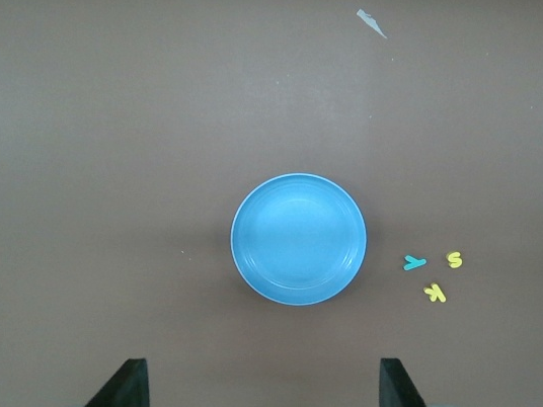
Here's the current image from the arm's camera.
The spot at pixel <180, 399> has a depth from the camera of 25 in.
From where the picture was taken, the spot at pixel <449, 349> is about 24 in away.
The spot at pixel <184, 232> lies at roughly 24 in from the camera.
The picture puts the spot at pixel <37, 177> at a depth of 24 in.
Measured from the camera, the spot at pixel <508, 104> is 22 in away.
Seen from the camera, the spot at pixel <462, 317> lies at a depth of 24 in.
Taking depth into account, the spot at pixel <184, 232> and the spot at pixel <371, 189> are 11 in apart.
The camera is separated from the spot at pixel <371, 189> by 23 in.
